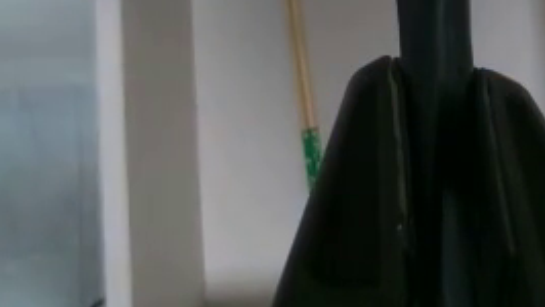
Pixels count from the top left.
Length of the straight line joining the surface at (201, 189) and the surface at (160, 299)? Reply in plain English.

Estimated: 4.7 inches.

How far is the surface at (1, 305) from me, looking through this camera? Reply in plain English.

42.8 inches or so.

Guess how far the surface at (160, 299) is from the lens. Reply in plain English.

Depth: 20.2 inches.

